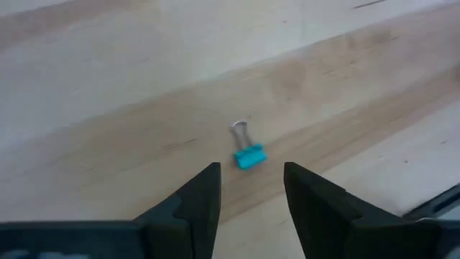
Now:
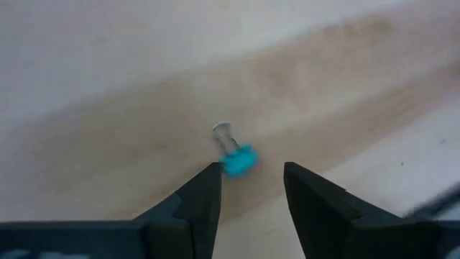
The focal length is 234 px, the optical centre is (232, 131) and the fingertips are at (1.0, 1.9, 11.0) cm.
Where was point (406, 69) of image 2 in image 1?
[408, 74]
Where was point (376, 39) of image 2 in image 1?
[380, 49]
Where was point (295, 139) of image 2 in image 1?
[303, 138]
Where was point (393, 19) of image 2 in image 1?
[395, 30]
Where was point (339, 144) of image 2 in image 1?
[343, 143]
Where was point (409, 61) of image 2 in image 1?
[411, 67]
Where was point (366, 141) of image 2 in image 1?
[368, 141]
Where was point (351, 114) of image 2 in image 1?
[355, 116]
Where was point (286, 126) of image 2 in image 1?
[295, 126]
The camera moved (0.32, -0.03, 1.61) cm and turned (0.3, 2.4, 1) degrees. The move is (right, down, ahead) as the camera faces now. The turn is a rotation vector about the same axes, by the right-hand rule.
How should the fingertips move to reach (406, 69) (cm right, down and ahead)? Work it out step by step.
Match in image 1: (408, 74)
Lens distortion: small
Without the rotation = (408, 74) rotated by (-0.3, -2.4, -1) degrees = (392, 74)
Disparity in x = 392 - 406 = -14 px
Pixels from centre = 392 - 232 = 160 px
Depth = (focal length * move right - pixels from centre * move ahead) / disparity = (234 * 0.32 - 160 * 1.61) / (-14) = (74.88 - 257.6) / (-14) = -182.72 / (-14) = 13.1 cm
Right of the camera: about 9.9 cm
Down from the camera: about -3.5 cm
From the fingertips = (right, down, depth) - fingertips = (9.9, -3.5, 13.1) - (1.0, 1.9, 11.0) = (8.9, -5.4, 2.1) cm
If I closed now, would that point be between the fingertips? no
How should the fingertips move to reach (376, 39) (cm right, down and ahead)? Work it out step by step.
Match in image 1: (380, 49)
Lens distortion: small
Without the rotation = (380, 49) rotated by (-0.3, -2.4, -1) degrees = (365, 50)
Disparity in x = 365 - 376 = -11 px
Pixels from centre = 365 - 232 = 133 px
Depth = (focal length * move right - pixels from centre * move ahead) / disparity = (234 * 0.32 - 133 * 1.61) / (-11) = (74.88 - 214.13) / (-11) = -139.25 / (-11) = 12.7 cm
Right of the camera: about 8.0 cm
Down from the camera: about -5.0 cm
From the fingertips = (right, down, depth) - fingertips = (8.0, -5.0, 12.7) - (1.0, 1.9, 11.0) = (7.0, -6.9, 1.7) cm
If I closed now, would that point be between the fingertips? no
